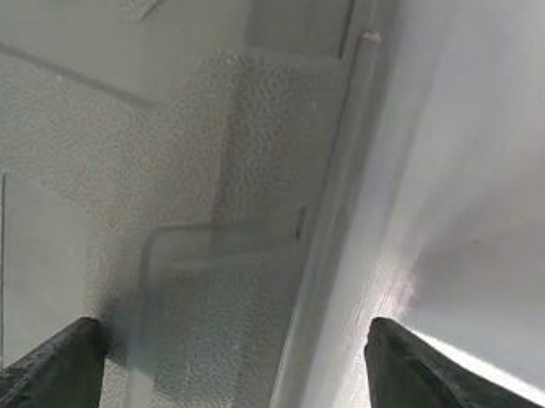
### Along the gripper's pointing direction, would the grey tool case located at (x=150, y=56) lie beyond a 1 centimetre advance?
yes

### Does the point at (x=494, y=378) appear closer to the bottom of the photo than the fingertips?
yes

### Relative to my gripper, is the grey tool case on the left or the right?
left

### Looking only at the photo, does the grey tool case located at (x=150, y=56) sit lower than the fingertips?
no

